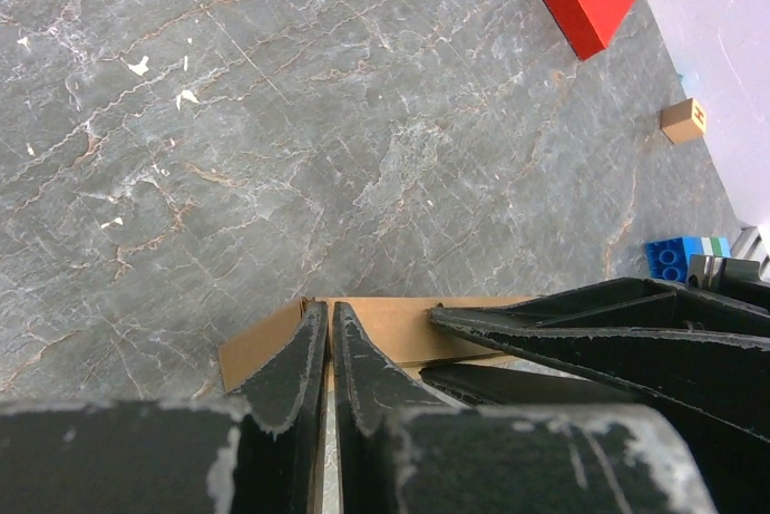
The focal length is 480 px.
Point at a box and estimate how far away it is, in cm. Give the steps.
Pixel: (684, 116)
Edge pixels: (677, 104), (689, 140)
Span in the image = √((689 - 677)² + (140 - 104)²) = 38 px
Real span ≈ 4.0 cm
Depth = focal length × real span / span in the image = 480 × 4.0 / 38 = 50.5 cm
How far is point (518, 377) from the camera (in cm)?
17.0
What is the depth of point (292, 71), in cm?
27.1
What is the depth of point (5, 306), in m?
0.182
